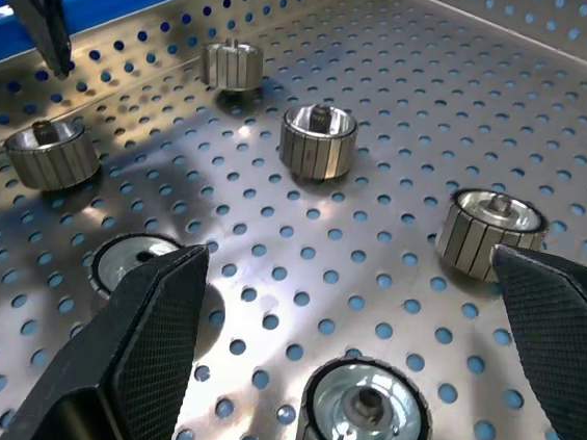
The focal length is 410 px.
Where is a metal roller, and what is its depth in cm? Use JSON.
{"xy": [485, 218], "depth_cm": 14.7}
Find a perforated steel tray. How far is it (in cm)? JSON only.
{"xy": [325, 270], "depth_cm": 16.8}
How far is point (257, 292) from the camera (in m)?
0.164
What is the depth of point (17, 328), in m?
0.157
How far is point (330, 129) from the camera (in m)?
0.193
